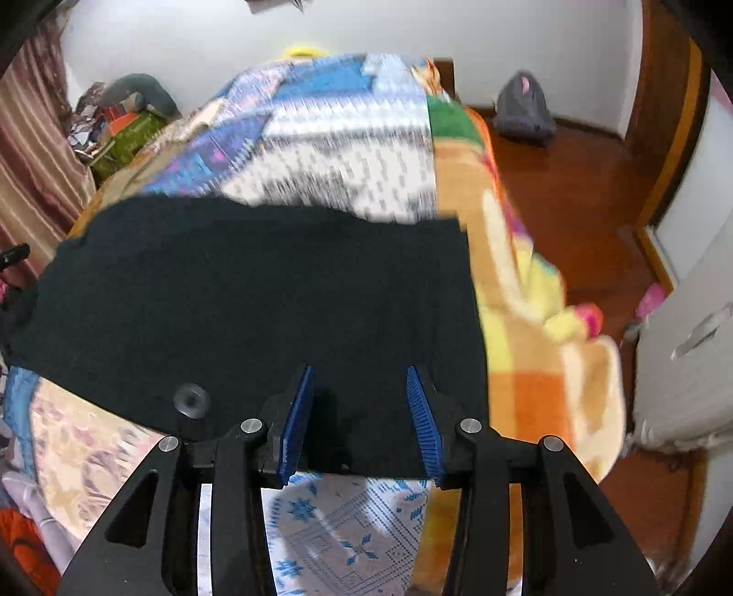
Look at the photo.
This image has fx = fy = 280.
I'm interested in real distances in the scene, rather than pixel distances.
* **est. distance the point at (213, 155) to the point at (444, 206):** 34.8 cm.
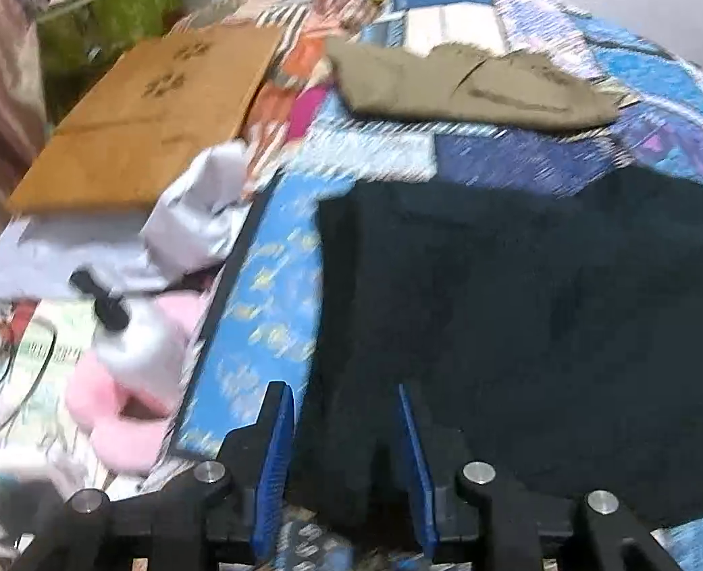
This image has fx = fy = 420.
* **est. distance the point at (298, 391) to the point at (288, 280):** 6.6 cm.
